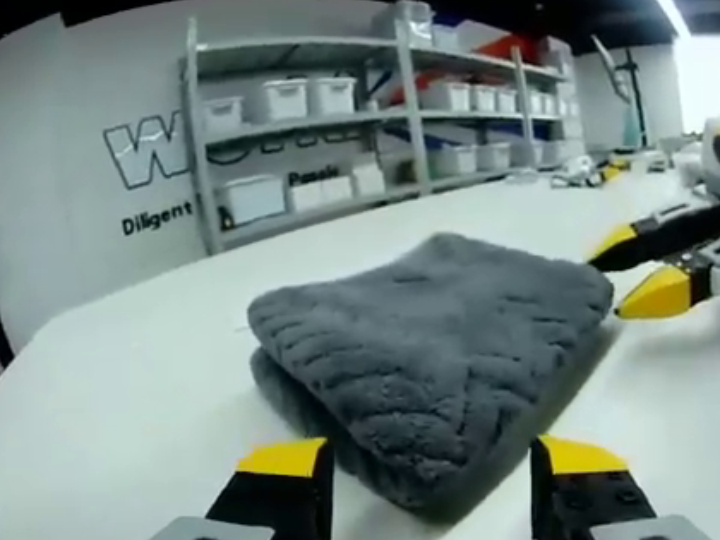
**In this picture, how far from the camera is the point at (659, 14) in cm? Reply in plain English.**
The point at (659, 14) is at a depth of 285.1 cm.

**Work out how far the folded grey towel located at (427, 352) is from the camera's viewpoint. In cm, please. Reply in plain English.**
From the look of it, the folded grey towel located at (427, 352) is 16.0 cm from the camera.

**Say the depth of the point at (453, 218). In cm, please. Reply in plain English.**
The distance between the lens and the point at (453, 218) is 76.6 cm.

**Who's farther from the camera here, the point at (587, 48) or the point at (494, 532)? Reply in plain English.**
Of the two, the point at (587, 48) and the point at (494, 532), the farther is the point at (587, 48).

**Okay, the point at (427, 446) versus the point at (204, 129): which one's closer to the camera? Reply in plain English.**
Between the point at (427, 446) and the point at (204, 129), the lens is nearest to the point at (427, 446).

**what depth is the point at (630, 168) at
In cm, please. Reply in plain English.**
From where the picture was taken, the point at (630, 168) is about 124.5 cm away.

